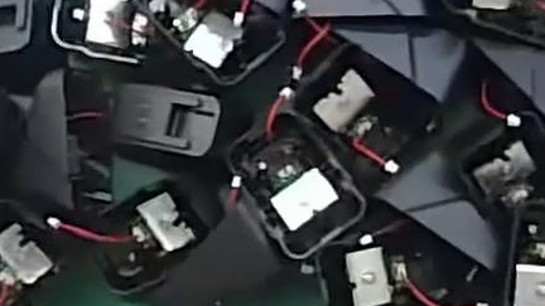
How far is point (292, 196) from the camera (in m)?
0.374
